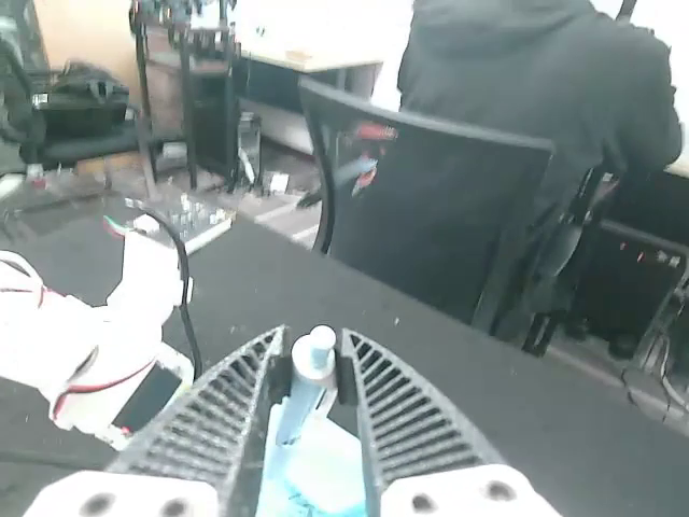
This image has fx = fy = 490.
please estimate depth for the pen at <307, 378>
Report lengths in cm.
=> Around 12.6 centimeters.
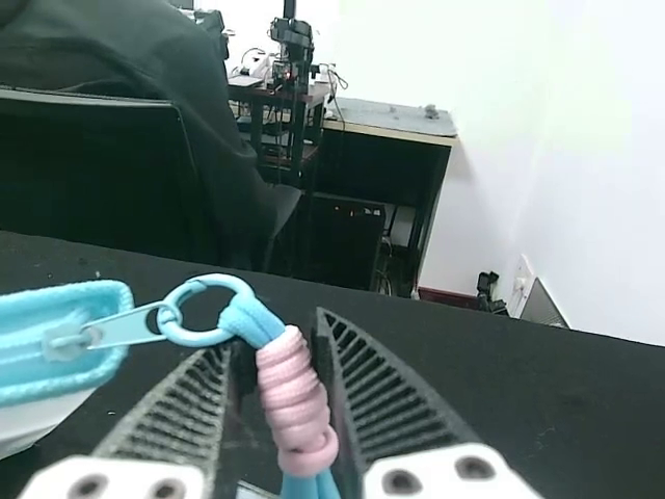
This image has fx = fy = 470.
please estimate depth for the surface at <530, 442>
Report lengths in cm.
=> Around 30.0 centimeters.
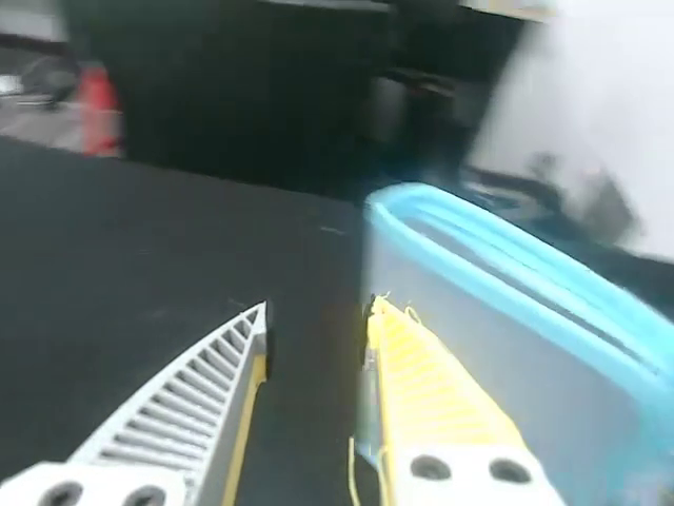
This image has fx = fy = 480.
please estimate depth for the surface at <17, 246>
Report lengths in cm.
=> Around 46.5 centimeters.
